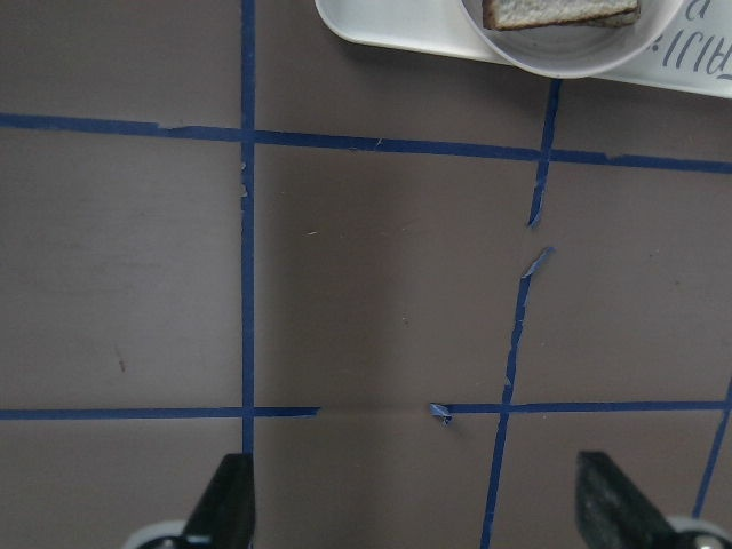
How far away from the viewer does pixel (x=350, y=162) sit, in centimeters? 41.8
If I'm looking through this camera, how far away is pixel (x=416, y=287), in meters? 0.456
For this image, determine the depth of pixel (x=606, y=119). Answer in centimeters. 43.6
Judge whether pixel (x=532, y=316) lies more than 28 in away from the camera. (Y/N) N
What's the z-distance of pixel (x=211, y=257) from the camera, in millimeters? 425
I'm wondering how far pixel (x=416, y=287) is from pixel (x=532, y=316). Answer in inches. 4.4
